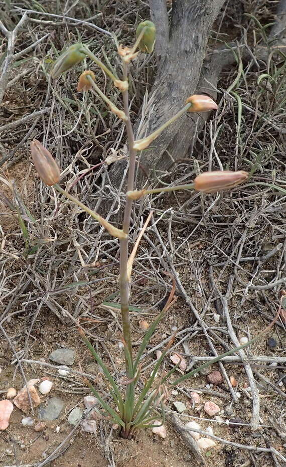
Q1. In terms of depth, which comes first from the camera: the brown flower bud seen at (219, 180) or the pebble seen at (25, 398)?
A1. the brown flower bud

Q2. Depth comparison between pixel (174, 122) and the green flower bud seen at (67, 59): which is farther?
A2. pixel (174, 122)

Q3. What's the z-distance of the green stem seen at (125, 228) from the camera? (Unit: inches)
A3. 11.3 inches

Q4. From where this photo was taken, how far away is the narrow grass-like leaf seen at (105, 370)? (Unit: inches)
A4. 12.4 inches

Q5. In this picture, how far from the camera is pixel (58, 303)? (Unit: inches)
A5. 15.8 inches

